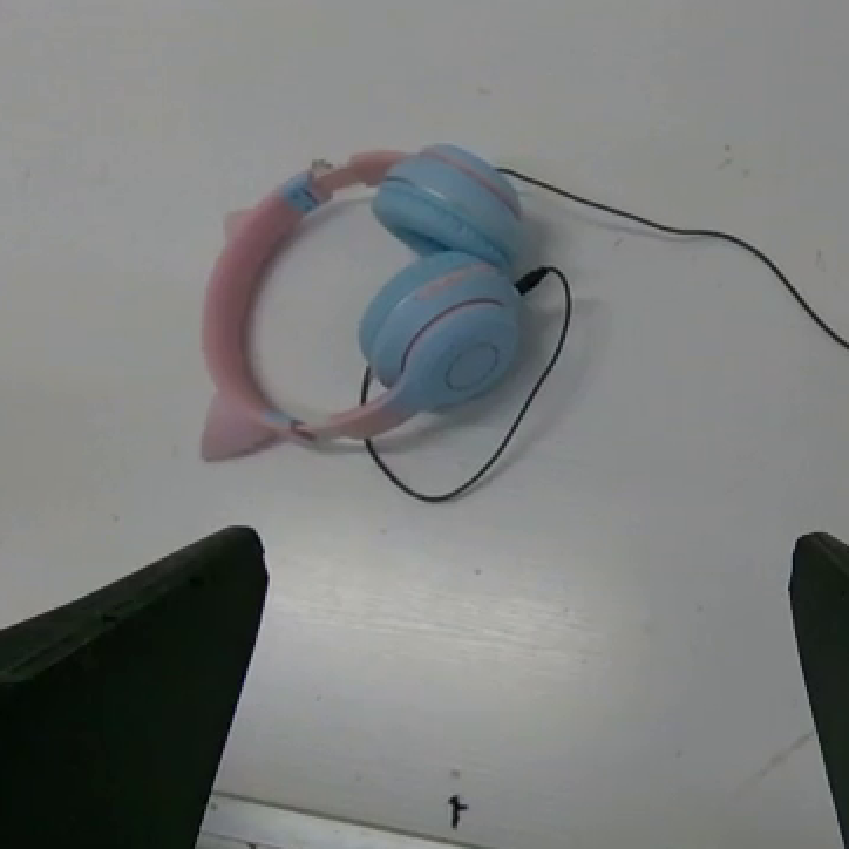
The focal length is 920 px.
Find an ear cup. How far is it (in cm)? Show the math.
Location: (439, 200)
Edge pixels: (379, 188), (519, 217)
Span in the image = sqrt((519 - 379)**2 + (217 - 188)**2) = 143 px
Actual span ~ 8.0 cm
Depth = focal length * actual span / span in the image = 920 * 8.0 / 143 = 51.5 cm
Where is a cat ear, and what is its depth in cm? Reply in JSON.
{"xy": [233, 435], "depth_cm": 55.8}
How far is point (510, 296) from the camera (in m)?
0.49
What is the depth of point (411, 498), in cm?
52.4
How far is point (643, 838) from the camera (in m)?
0.45
